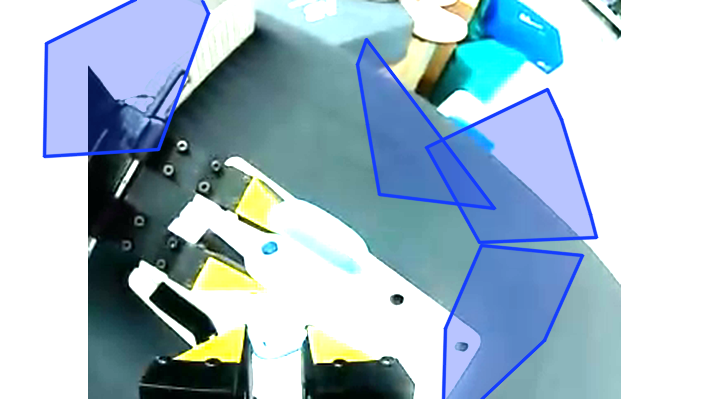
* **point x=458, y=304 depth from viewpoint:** 0.32 m
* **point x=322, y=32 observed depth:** 0.56 m
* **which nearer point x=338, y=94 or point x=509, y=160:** point x=338, y=94
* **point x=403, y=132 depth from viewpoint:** 0.37 m
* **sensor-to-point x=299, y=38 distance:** 0.39 m
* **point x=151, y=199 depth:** 0.29 m
